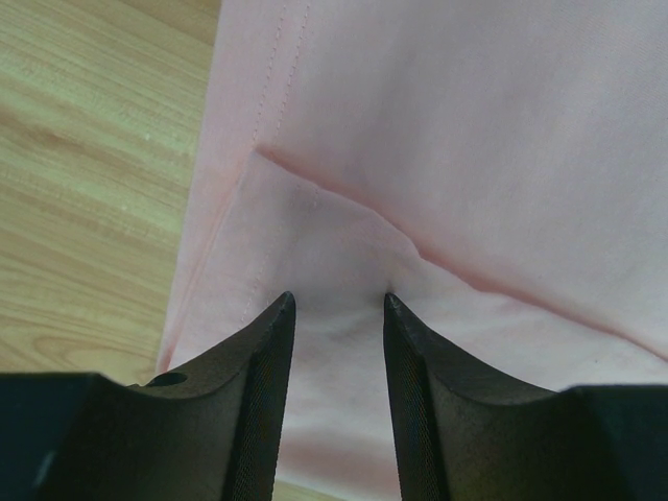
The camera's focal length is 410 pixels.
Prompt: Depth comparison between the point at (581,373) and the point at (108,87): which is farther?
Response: Farther: the point at (581,373)

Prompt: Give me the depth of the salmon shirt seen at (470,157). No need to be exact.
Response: It's about 14 cm away.

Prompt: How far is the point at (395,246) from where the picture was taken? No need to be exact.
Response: Estimated at 15 cm.

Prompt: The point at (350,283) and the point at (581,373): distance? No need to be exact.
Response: ~10 cm

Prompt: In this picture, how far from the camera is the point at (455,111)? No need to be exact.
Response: I'd say 13 cm.

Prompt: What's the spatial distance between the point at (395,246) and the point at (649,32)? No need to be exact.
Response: ~10 cm

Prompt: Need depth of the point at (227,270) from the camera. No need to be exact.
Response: It's about 15 cm away.

